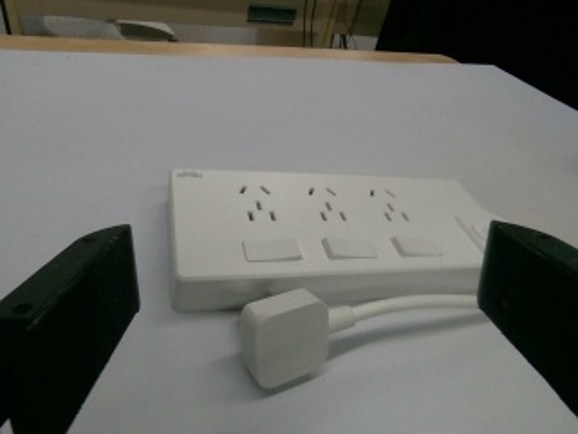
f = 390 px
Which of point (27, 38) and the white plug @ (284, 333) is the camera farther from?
point (27, 38)
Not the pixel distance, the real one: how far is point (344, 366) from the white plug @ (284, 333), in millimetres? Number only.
45
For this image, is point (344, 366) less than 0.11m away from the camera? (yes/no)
no
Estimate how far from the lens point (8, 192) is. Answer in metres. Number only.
0.221
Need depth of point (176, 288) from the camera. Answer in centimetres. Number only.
18.1
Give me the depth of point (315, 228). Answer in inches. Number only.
8.7
